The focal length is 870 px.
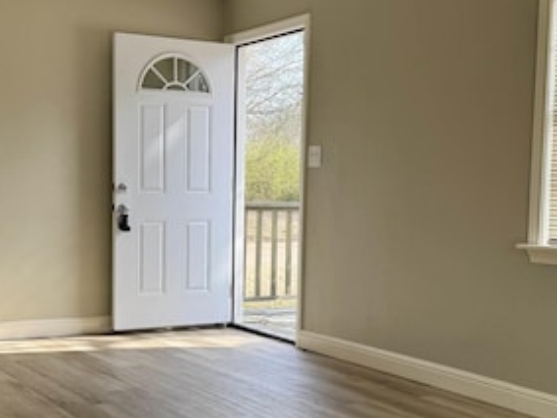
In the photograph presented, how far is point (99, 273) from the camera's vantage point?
6.03 meters

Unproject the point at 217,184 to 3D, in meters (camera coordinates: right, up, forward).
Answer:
(-0.45, 0.18, 6.32)

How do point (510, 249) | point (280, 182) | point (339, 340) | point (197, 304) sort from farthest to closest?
point (280, 182)
point (197, 304)
point (339, 340)
point (510, 249)

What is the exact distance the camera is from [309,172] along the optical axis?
219 inches

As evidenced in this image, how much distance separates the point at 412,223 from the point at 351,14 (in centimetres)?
133

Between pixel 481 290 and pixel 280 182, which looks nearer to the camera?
pixel 481 290

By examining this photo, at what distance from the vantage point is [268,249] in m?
7.48

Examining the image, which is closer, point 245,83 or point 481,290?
point 481,290

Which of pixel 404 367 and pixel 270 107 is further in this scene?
pixel 270 107

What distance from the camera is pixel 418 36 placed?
15.4ft

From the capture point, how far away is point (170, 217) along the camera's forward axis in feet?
20.1

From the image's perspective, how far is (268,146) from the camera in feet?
27.6

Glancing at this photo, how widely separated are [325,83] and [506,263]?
69.7 inches

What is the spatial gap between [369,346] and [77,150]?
2.42 m

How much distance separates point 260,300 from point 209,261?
1337 mm

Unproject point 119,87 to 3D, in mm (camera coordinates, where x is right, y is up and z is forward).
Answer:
(-1090, 824, 5877)

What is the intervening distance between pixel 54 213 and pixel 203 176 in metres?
1.11

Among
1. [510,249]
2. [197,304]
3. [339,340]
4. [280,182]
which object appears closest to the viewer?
[510,249]

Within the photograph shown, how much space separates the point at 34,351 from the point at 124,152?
1518mm

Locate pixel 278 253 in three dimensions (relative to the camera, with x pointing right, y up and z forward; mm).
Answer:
(-6, -387, 7530)

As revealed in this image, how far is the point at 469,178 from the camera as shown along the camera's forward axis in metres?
4.39

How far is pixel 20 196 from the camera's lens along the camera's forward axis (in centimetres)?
568

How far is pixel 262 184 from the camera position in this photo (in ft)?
27.0
